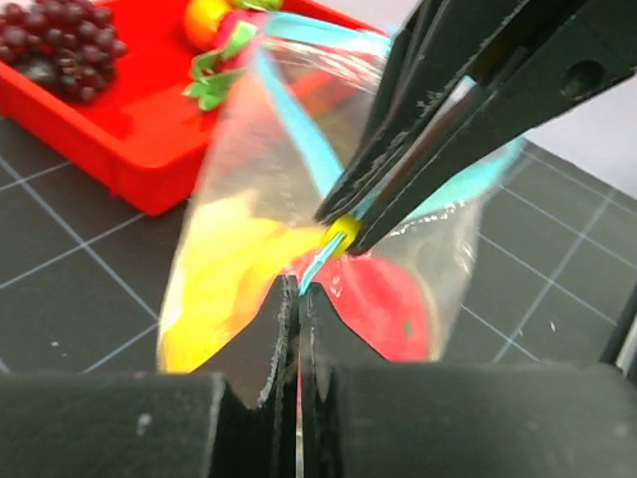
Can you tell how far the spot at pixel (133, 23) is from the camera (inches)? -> Roughly 25.5 in
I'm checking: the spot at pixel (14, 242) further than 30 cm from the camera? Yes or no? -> Yes
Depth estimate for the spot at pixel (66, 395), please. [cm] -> Roughly 3.3 cm
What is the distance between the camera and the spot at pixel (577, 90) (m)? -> Roughly 0.122 m
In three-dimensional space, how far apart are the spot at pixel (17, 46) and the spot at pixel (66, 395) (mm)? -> Roughly 583 mm
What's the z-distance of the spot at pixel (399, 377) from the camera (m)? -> Roughly 0.034 m
